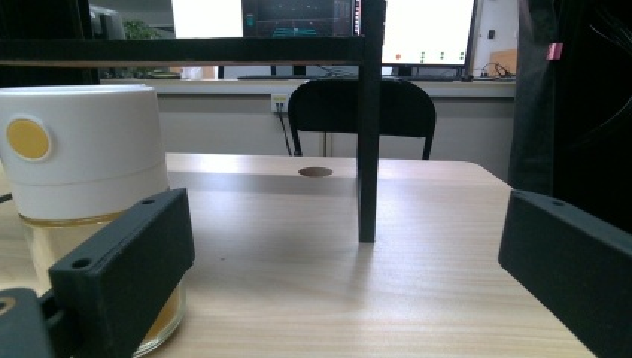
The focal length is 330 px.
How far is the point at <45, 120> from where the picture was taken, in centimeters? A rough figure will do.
Around 13 cm.
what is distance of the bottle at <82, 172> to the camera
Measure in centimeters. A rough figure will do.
Around 14 cm.
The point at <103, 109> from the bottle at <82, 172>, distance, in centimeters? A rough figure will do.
Around 3 cm.
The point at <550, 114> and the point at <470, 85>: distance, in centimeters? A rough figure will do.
Around 39 cm.
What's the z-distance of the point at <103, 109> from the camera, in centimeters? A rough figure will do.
Around 14 cm.
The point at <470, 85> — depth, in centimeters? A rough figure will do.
Around 147 cm.
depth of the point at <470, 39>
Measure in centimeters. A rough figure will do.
Around 169 cm.
